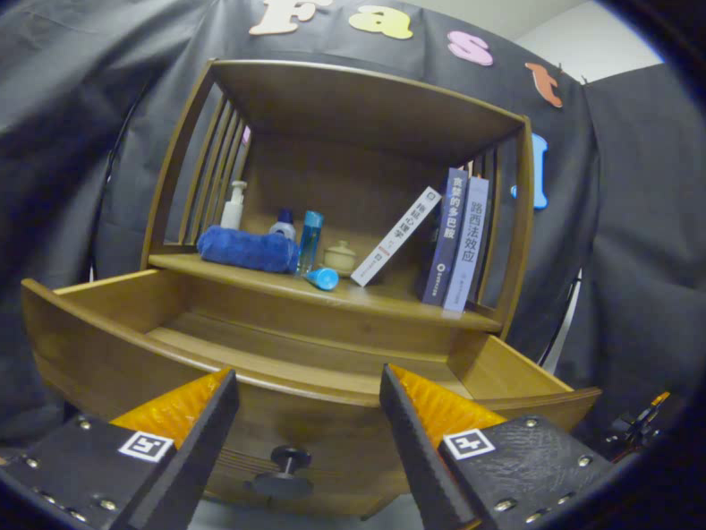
lens-to-white pump bottle seen at 233,205 distance ... 59.0 centimetres
distance camera to the folded blue cloth seen at 247,249 ... 44.2 centimetres
the small cream jar seen at 341,258 camera distance ... 60.3 centimetres
